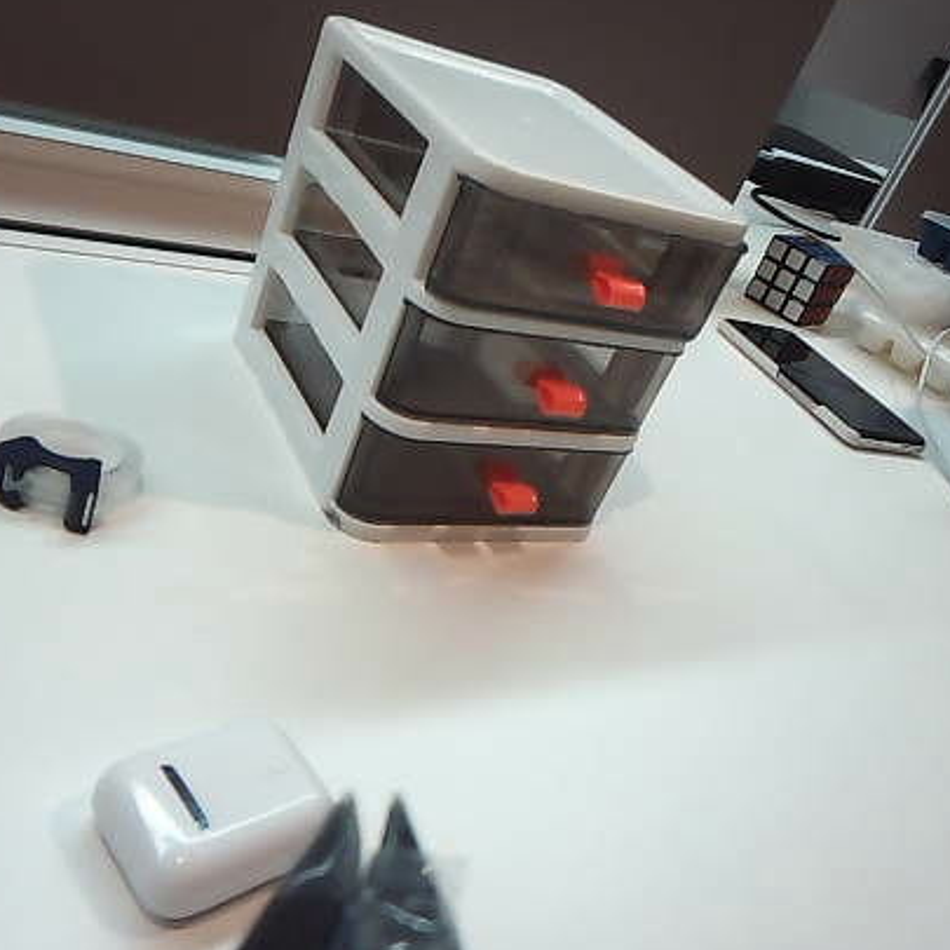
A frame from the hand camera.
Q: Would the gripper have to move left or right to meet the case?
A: Left
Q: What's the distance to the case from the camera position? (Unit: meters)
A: About 0.259 metres
